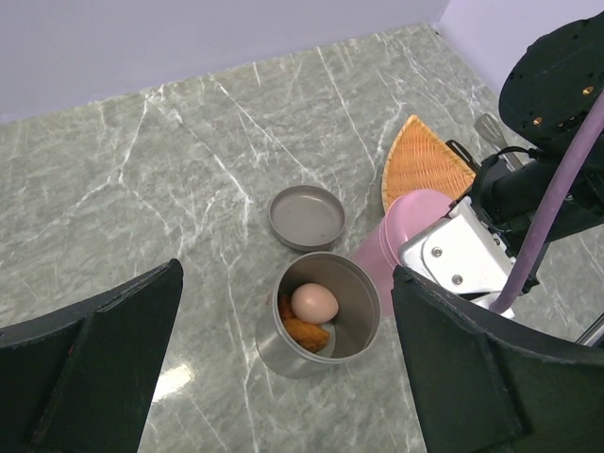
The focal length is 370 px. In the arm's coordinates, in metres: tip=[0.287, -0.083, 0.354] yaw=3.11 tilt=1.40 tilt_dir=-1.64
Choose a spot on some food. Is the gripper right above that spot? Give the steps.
Food: at (313, 301)
Spot straight below the gripper: (238, 380)
Error right in the picture ≈ 0.074 m
Error up in the picture ≈ 0.078 m
Picture right, in the arm's axes = (cos(yaw), sin(yaw)) = (cos(3.11), sin(3.11)) = (-1.000, 0.032)
Picture up, in the arm's axes = (-sin(yaw), cos(yaw)) = (-0.032, -1.000)
Move = error right × picture right + error up × picture up = 0.074 × (-1.000, 0.032) + 0.078 × (-0.032, -1.000) = (-0.076, -0.076) m
Target = tip + move = (0.287, -0.083) + (-0.076, -0.076) = (0.211, -0.159) m
Length of the move = √((-0.076)² + (-0.076)²) = 0.107 m
Lined up (within 0.02 m)? 0.107 ≥ 0.02, so no
